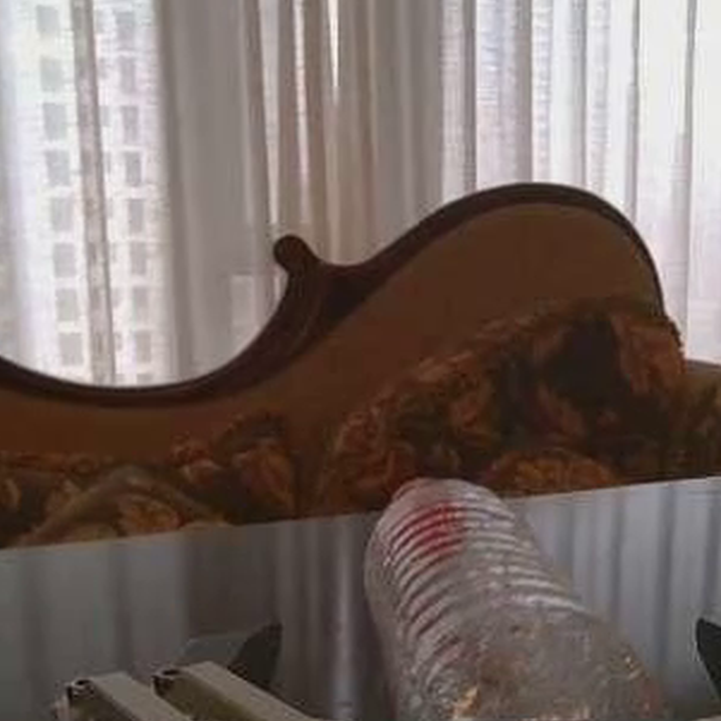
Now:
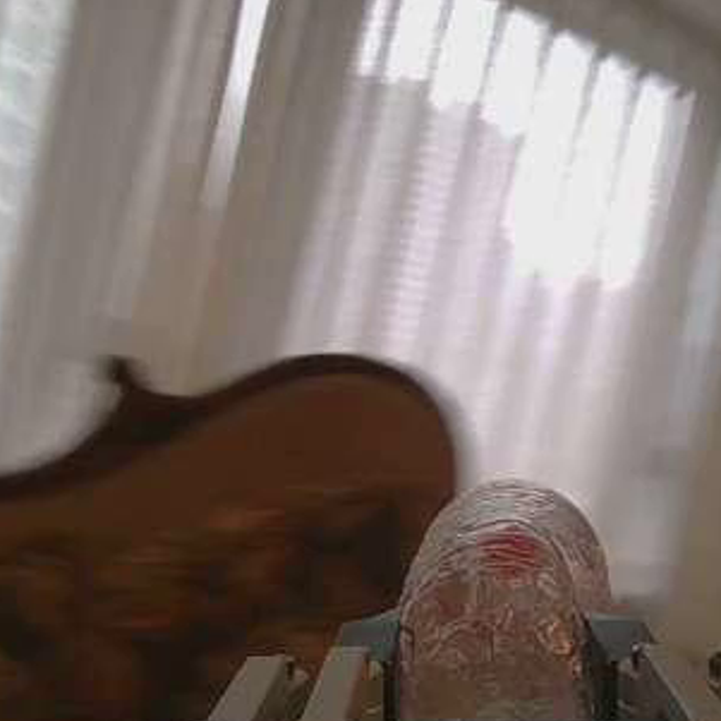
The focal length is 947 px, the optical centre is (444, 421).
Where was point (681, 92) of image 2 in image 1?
out of view
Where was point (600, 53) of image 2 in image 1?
out of view
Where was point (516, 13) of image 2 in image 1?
out of view
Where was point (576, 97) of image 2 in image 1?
out of view
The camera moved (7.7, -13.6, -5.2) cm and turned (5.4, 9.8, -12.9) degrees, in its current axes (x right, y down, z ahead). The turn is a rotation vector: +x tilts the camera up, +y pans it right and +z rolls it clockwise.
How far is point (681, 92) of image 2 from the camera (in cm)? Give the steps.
Same point in image 1: out of view, so can't triangulate
Estimated depth ≈ 274.4 cm
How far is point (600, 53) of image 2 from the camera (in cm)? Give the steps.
Same point in image 1: out of view, so can't triangulate
Estimated depth ≈ 259.5 cm
